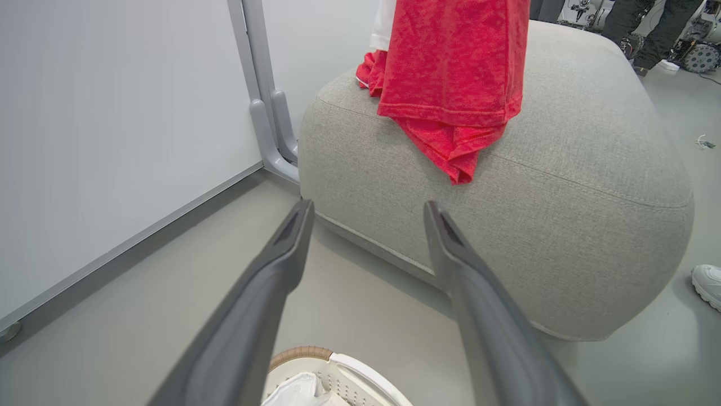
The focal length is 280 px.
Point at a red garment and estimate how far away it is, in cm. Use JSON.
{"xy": [444, 78], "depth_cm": 33.0}
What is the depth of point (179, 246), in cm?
63.4
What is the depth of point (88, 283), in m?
0.548
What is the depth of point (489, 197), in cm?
34.8
